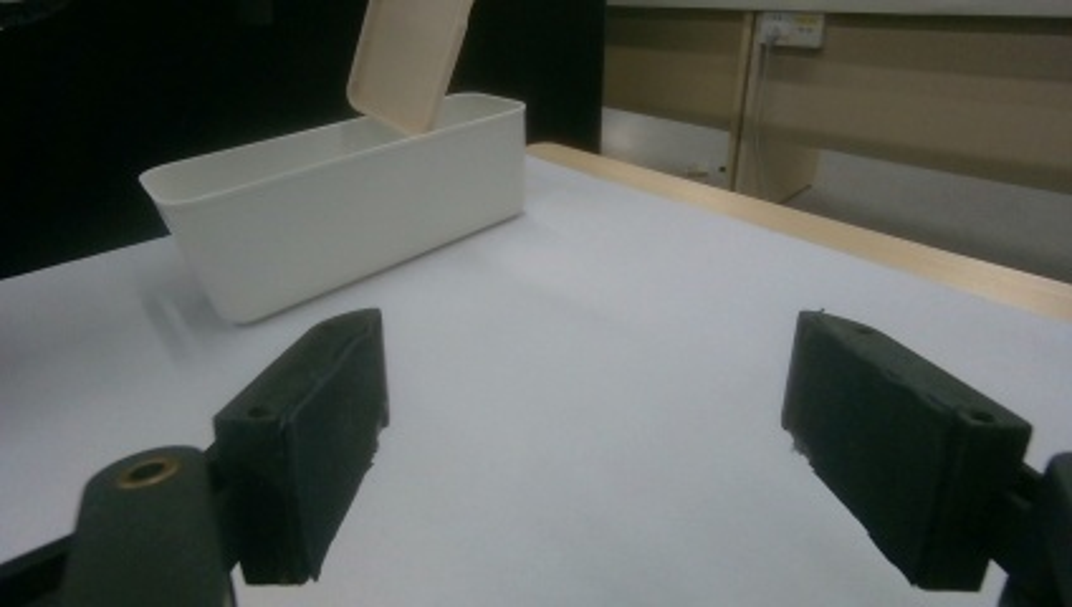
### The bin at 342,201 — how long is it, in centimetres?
About 25.9 cm, I think.

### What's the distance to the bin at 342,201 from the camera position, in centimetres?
Depth: 37.8 cm.

